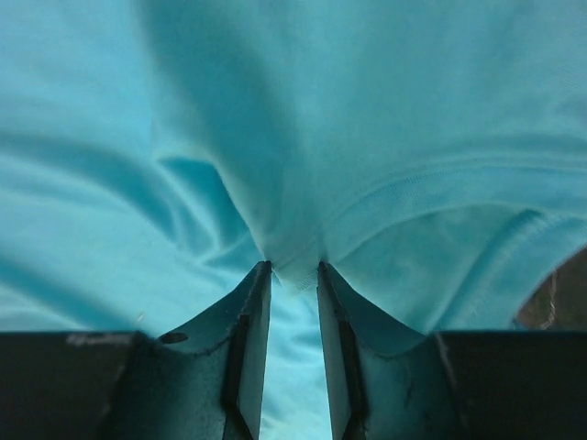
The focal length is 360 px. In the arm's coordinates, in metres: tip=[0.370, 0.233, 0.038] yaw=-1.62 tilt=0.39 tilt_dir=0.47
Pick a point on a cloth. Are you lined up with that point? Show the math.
Cloth: pixel (188, 141)
Spot straight below the gripper: (299, 252)
Gap right in the picture ≈ -0.042 m
Gap up in the picture ≈ 0.049 m
Picture right, in the arm's axes = (cos(yaw), sin(yaw)) = (cos(-1.62), sin(-1.62)) = (-0.049, -0.999)
Picture up, in the arm's axes = (-sin(yaw), cos(yaw)) = (0.999, -0.049)
Move = gap right · picture right + gap up · picture up = -0.042 · (-0.049, -0.999) + 0.049 · (0.999, -0.049) = (0.051, 0.040) m
Target = tip + move = (0.370, 0.233) + (0.051, 0.040) = (0.421, 0.273) m
Length of the move = √(0.051² + 0.040²) = 0.065 m
Lined up (within 0.02 m)? 0.065 ≥ 0.02, so no
